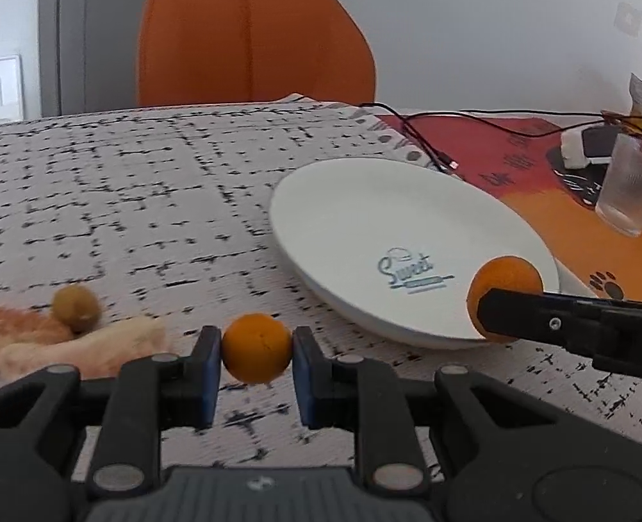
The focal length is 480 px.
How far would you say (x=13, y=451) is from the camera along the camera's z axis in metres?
0.057

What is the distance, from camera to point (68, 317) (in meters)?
0.219

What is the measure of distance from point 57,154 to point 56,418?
0.378 m

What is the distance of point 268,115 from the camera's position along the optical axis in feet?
1.760

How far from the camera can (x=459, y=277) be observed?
13.20 inches

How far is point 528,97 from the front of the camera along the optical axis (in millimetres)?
898

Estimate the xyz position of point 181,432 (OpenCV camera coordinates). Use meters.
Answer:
(-0.062, 0.080, 0.202)

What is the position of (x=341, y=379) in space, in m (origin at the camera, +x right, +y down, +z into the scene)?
(0.005, 0.027, 0.107)

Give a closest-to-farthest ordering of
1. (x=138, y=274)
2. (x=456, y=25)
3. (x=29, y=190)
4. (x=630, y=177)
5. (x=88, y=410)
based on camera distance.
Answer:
(x=88, y=410) → (x=138, y=274) → (x=29, y=190) → (x=630, y=177) → (x=456, y=25)

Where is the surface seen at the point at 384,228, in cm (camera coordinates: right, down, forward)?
(4.9, -2.4, 36.4)

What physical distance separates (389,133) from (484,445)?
50.2 cm

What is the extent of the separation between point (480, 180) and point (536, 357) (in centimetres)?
28.1

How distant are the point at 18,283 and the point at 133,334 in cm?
9.4

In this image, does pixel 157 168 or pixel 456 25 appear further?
pixel 456 25

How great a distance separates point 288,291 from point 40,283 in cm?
15.2

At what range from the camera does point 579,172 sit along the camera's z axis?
621 mm

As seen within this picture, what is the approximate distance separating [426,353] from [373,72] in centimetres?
73.3

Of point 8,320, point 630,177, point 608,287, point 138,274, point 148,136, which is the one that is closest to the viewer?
point 8,320

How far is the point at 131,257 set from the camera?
28.8 centimetres

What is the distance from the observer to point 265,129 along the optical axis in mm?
483

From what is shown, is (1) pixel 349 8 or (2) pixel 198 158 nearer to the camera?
(2) pixel 198 158

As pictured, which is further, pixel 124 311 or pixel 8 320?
pixel 124 311

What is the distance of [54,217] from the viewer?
300mm
